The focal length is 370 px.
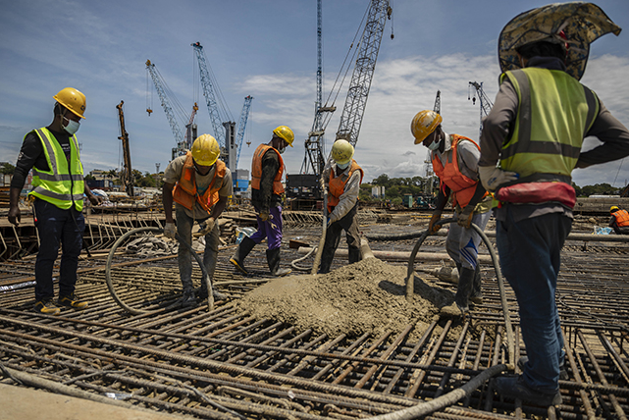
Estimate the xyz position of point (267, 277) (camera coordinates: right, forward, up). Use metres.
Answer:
(-0.57, 4.49, -0.82)

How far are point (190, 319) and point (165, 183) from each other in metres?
1.30

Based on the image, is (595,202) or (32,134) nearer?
(32,134)

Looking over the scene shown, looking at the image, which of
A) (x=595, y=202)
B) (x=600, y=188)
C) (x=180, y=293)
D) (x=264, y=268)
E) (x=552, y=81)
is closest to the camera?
(x=552, y=81)

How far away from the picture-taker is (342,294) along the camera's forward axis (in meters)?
3.06

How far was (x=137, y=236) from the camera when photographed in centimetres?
878

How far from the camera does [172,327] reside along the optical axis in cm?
278

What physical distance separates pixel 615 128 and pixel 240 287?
3.41m

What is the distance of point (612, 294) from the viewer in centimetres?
358

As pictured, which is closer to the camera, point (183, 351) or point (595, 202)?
point (183, 351)

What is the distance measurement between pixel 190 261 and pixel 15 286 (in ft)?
6.77

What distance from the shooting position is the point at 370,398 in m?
1.62

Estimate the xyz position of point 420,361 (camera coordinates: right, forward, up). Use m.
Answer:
(0.63, 2.20, -0.90)

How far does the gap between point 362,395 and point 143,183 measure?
75357mm

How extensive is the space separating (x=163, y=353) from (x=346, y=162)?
2.88m

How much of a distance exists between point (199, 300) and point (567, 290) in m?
3.69

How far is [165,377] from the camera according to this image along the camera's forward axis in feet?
6.04

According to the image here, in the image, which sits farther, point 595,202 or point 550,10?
point 595,202

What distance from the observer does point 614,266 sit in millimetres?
5183

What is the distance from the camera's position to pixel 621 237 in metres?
4.43

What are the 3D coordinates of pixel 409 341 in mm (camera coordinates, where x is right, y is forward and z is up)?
(640, 2490, -881)

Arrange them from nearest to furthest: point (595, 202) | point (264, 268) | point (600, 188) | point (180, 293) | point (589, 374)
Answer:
point (589, 374) < point (180, 293) < point (264, 268) < point (595, 202) < point (600, 188)

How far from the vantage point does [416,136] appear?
10.1 feet
